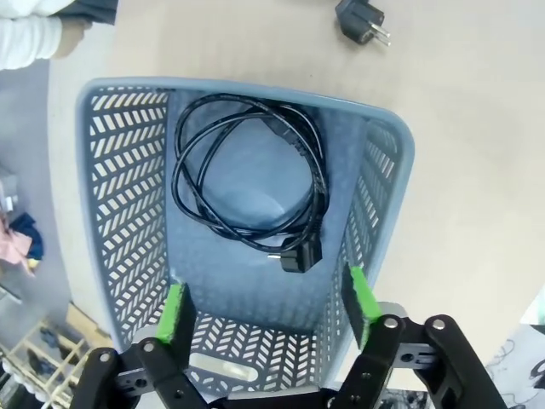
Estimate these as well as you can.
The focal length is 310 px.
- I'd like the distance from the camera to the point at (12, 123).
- ~55 inches
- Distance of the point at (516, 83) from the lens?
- ~9 inches
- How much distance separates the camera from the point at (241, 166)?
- ~12 inches
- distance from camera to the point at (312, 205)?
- ~12 inches
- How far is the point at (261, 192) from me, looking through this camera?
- ~12 inches
